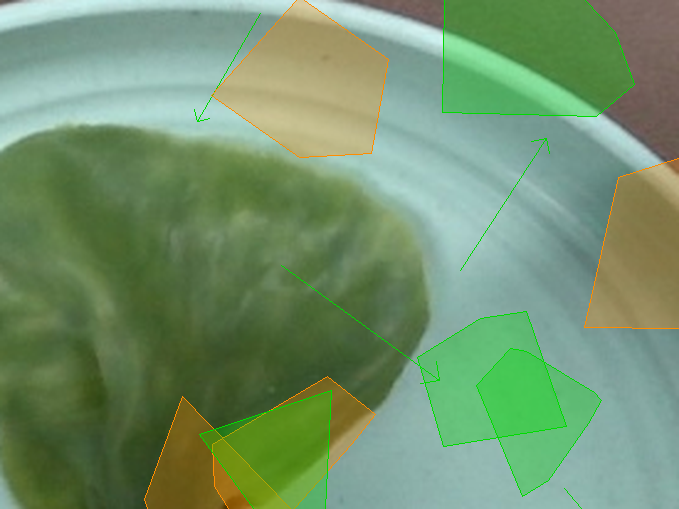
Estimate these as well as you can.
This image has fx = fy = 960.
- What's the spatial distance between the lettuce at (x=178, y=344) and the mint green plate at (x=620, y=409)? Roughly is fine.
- approximately 3 in
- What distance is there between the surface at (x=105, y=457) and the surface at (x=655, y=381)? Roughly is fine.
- approximately 3 in
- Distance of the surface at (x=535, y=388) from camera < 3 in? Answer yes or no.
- no
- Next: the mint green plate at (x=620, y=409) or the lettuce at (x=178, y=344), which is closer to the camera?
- the lettuce
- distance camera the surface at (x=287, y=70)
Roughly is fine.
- approximately 5 in
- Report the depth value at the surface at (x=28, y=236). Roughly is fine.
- approximately 5 in
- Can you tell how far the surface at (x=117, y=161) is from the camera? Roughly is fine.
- approximately 5 in
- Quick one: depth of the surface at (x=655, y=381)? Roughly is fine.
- approximately 6 in
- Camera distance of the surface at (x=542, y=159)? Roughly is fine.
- approximately 6 in
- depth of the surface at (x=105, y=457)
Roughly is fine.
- approximately 5 in
